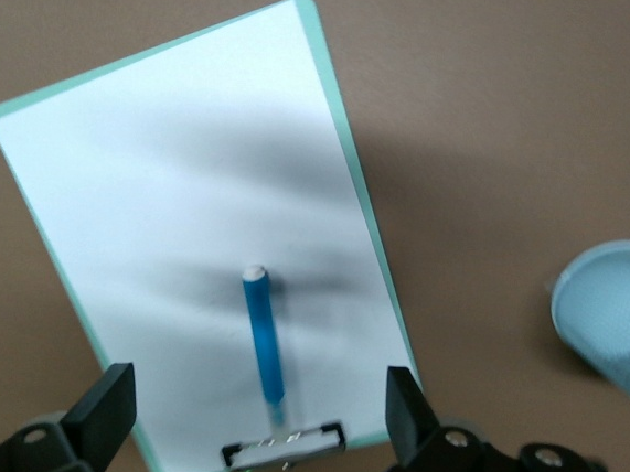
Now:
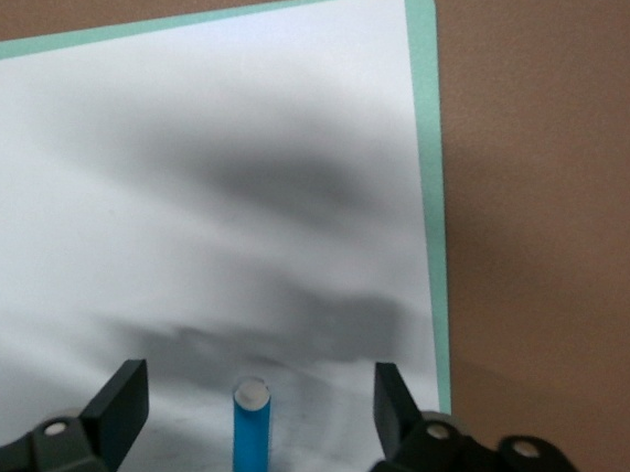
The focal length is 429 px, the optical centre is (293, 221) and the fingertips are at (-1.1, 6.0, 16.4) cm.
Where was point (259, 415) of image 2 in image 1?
[259, 283]
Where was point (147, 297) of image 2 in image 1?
[189, 241]
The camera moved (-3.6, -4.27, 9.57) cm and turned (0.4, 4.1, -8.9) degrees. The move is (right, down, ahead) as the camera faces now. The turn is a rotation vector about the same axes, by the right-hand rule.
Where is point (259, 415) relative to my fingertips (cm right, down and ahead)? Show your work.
In image 1: (259, 283)
Lens distortion: small
Corrected for the turn = (259, 283) rotated by (-0.4, -4.1, 8.9) degrees = (218, 278)
Disparity in y = 278 - 415 = -137 px
Pixels from centre = 278 - 221 = 57 px
Depth = (focal length · move down - pixels from centre · move ahead) / disparity = (429 · (-4.27) - 57 · 9.57) / (-137) = (-1831.83 - 545.49) / (-137) = -2377.32 / (-137) = 17.4 cm
Right of the camera = (x - centre x) · depth / focal length = (259 - 293) · 17.4 / 429 = -1.4 cm
Down from the camera = (y - centre y) · depth / focal length = (415 - 221) · 17.4 / 429 = 7.9 cm
From the fingertips = (right, down, depth) - fingertips = (-1.4, 7.9, 17.4) - (-1.1, 6.0, 16.4) = (-0.3, 1.9, 1.0) cm
Between the fingers? no
